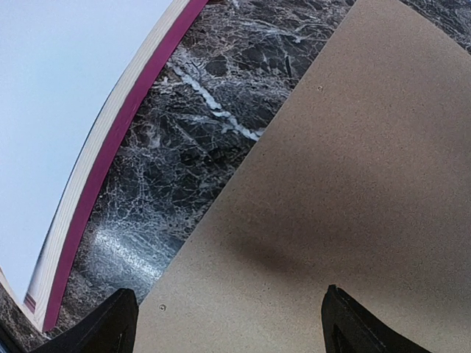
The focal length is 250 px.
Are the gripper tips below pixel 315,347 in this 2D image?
no
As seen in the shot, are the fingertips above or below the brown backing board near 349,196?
below
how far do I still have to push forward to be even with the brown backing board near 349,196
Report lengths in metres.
0.058 metres
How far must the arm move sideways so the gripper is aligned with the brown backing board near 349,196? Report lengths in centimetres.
7.1 centimetres right
